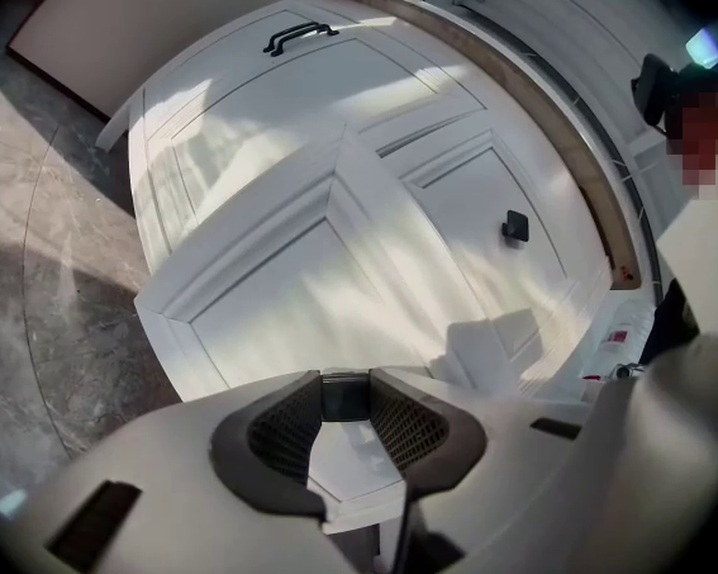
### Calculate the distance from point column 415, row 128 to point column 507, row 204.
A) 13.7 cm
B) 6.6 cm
A

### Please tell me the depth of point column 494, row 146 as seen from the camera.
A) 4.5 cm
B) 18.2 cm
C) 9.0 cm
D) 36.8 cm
B

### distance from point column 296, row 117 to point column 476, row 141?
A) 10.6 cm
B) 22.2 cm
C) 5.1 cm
B

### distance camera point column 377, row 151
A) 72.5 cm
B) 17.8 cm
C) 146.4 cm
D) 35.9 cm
B

